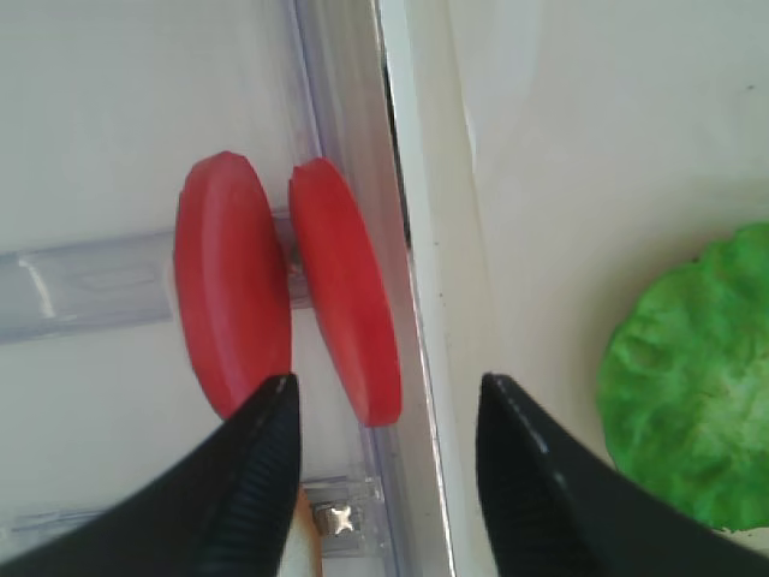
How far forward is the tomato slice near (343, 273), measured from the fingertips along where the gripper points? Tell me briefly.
The tomato slice near (343, 273) is 2.5 cm ahead.
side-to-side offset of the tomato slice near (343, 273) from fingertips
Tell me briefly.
1.1 cm left, roughly.
